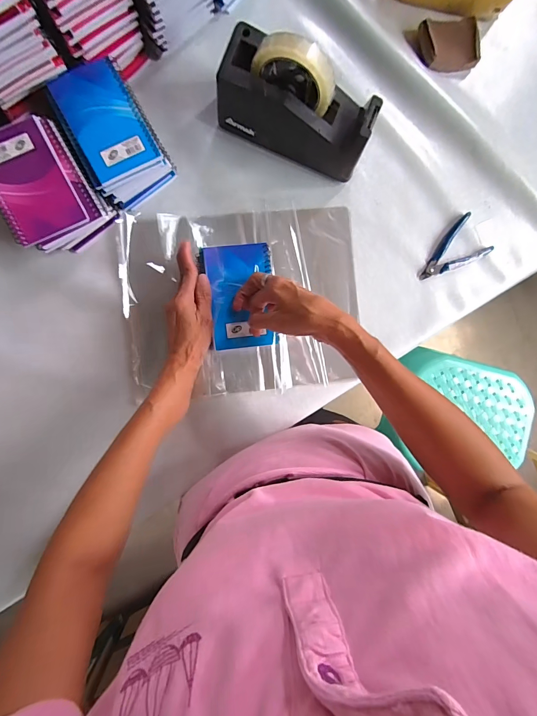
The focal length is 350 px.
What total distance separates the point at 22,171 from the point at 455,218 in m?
0.592

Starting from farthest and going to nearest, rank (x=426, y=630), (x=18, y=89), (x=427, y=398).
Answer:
(x=18, y=89) → (x=427, y=398) → (x=426, y=630)

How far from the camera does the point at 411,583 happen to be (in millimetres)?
180

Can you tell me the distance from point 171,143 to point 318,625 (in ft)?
1.837

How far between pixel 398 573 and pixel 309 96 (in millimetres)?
503

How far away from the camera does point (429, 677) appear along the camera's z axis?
0.461 feet

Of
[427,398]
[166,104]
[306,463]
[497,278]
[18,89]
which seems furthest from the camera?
[497,278]

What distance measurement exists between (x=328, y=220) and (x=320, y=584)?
0.461m

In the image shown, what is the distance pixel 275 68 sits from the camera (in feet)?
1.362

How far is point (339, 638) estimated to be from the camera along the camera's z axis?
0.163 meters

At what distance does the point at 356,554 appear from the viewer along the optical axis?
20.7 centimetres

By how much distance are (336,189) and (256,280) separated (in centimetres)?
22.3

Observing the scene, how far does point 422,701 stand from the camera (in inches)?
4.36

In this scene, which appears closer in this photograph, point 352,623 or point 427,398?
point 352,623

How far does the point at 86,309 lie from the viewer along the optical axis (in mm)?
484

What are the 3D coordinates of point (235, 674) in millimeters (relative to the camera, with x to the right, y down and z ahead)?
(-15, 141, 154)

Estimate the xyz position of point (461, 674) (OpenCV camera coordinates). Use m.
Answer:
(0.078, 0.128, 0.139)

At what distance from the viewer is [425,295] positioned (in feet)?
1.737

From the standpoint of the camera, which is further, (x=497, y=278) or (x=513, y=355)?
(x=513, y=355)

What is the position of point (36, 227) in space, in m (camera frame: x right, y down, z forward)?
(-0.275, -0.155, 0.410)

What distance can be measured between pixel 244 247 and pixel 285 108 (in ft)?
0.570

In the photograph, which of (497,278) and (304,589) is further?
(497,278)

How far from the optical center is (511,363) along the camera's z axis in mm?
1501
